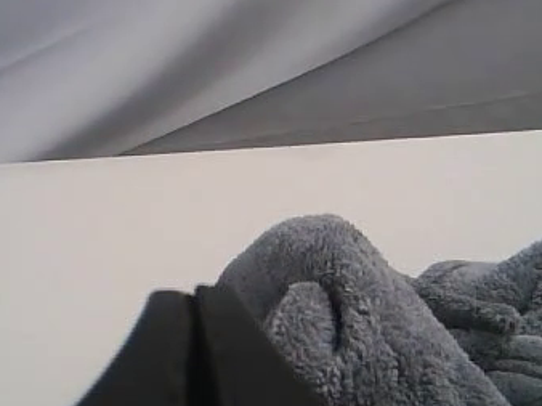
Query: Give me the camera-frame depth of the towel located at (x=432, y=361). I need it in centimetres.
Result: 27
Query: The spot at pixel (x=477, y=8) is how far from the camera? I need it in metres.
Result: 1.05
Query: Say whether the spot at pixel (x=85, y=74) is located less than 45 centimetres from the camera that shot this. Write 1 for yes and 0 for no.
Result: 0
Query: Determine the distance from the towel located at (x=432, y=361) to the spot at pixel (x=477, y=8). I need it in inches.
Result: 34
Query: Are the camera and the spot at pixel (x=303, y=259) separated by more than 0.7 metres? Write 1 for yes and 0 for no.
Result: 0
